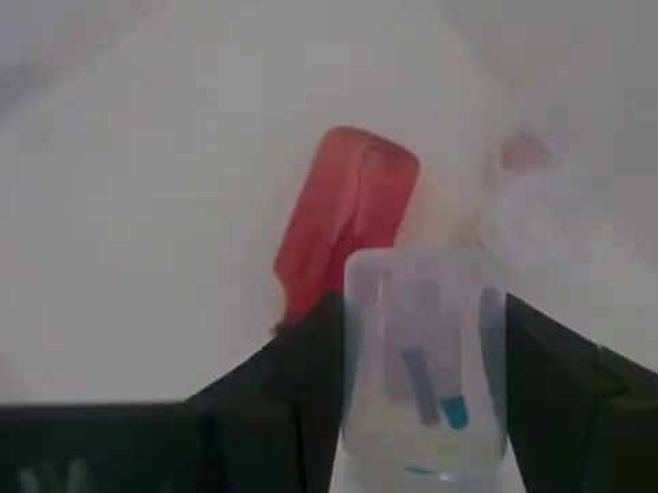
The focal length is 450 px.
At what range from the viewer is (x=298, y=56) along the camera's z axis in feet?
0.710

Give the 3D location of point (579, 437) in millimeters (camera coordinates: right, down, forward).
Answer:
(35, 27, 59)

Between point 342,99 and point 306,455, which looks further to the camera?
point 342,99

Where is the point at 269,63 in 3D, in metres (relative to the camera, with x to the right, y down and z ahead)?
(-0.029, -0.090, 0.218)

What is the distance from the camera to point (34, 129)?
230 millimetres

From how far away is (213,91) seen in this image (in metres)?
0.220

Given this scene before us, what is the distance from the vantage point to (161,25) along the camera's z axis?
0.745 ft

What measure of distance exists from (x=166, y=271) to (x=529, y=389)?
0.588 feet

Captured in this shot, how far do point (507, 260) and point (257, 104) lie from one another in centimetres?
14.0

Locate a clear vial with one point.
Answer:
(422, 363)

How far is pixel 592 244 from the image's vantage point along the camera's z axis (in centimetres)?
19.1

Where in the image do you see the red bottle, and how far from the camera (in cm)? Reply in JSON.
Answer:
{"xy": [343, 218], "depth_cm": 15.9}

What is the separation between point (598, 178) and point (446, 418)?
6.21 inches

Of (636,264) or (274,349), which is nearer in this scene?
(274,349)

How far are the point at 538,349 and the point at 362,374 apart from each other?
1.49 inches

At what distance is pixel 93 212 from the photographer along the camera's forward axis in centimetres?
22.2

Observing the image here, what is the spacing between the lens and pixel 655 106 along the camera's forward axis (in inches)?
7.57

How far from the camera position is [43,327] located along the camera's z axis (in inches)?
8.66

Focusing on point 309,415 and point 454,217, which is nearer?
point 309,415
